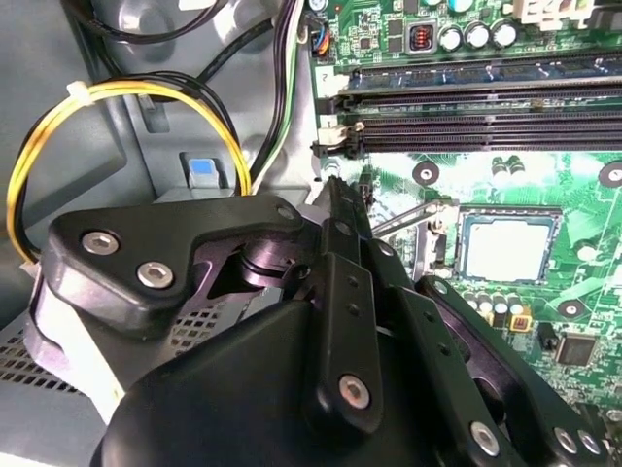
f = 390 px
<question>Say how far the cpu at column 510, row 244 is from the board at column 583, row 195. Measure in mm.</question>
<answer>36 mm</answer>
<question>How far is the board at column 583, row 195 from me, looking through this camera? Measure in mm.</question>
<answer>164 mm</answer>
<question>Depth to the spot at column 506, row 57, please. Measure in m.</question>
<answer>0.138 m</answer>
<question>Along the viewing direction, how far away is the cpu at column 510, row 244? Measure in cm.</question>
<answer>17.6 cm</answer>
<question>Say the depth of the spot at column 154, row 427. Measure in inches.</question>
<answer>2.0 in</answer>
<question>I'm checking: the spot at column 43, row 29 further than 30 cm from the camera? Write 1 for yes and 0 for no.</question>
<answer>0</answer>
